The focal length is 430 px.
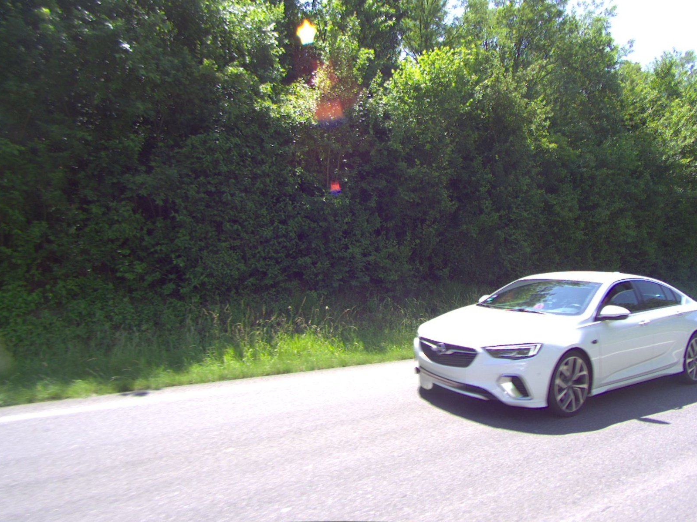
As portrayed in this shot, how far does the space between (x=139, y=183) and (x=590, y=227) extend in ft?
55.7

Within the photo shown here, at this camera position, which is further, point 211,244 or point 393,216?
point 393,216

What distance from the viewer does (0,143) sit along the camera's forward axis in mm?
7736

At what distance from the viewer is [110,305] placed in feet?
28.0

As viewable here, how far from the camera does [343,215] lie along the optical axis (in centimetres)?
1121

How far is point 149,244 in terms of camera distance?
9.67 meters

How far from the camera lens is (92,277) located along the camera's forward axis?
9234mm

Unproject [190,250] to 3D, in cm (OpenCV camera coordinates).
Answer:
(-358, -23, 964)

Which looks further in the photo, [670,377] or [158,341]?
[158,341]

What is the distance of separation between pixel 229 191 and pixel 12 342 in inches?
195

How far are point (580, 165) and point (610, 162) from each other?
1.95 metres

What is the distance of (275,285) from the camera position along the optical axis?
1126cm

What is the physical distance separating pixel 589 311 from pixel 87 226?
9229 mm

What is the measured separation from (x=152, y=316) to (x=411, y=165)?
26.2 ft

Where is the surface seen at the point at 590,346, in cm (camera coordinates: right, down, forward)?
(277, 94, 495)

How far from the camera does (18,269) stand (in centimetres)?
886

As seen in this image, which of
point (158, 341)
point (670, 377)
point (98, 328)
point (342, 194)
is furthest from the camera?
point (342, 194)

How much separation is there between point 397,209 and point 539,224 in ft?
18.0

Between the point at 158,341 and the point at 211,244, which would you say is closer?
the point at 158,341

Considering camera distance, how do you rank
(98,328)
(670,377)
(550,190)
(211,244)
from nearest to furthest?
(670,377) < (98,328) < (211,244) < (550,190)

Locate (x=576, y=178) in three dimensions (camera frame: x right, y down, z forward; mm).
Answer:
(9231, -3206, 17530)

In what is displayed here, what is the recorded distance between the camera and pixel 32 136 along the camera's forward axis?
9.20 metres

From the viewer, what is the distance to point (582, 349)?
16.3 feet
